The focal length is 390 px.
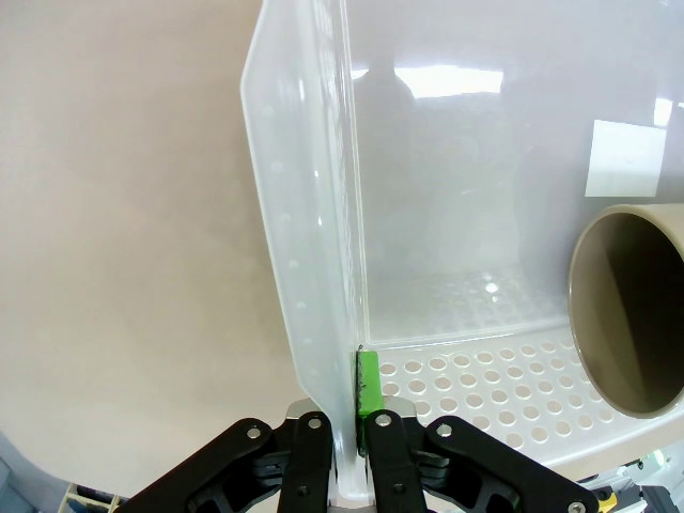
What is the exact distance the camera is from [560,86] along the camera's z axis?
0.131 metres

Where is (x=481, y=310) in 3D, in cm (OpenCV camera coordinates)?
(7.1, 2.5, 18.6)

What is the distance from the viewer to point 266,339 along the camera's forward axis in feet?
0.631

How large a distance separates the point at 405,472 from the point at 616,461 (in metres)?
0.371

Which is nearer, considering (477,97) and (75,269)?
(477,97)

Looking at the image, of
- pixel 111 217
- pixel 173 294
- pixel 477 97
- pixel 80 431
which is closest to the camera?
pixel 477 97

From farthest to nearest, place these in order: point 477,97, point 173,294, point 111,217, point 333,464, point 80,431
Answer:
point 80,431, point 173,294, point 111,217, point 477,97, point 333,464

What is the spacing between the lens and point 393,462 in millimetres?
81

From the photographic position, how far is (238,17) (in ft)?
0.390

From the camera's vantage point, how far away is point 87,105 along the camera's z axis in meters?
0.132

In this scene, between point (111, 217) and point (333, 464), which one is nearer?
point (333, 464)

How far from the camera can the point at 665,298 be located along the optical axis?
166 mm

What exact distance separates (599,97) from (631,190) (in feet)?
0.185

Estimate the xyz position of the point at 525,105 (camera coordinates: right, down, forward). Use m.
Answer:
(0.074, -0.063, 0.135)

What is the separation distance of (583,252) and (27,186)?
28.2 cm

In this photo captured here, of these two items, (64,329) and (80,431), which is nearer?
(64,329)

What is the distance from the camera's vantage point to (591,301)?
0.168 m

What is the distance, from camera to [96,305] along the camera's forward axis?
18.5 centimetres

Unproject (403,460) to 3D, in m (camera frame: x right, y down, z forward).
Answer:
(0.014, 0.046, 0.081)

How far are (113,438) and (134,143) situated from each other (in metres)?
0.239

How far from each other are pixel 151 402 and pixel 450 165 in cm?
22.6

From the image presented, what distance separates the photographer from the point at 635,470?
0.517 m

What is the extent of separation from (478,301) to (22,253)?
25.2 centimetres
